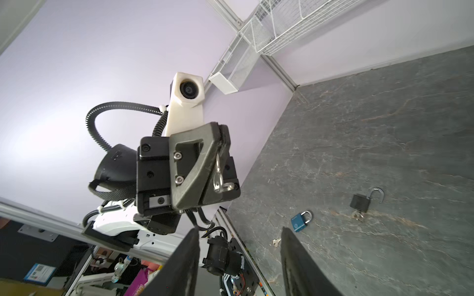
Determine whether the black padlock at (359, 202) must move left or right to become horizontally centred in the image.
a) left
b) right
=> a
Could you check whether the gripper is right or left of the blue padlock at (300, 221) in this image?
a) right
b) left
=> b
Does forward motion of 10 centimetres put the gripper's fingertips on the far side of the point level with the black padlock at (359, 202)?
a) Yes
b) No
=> b
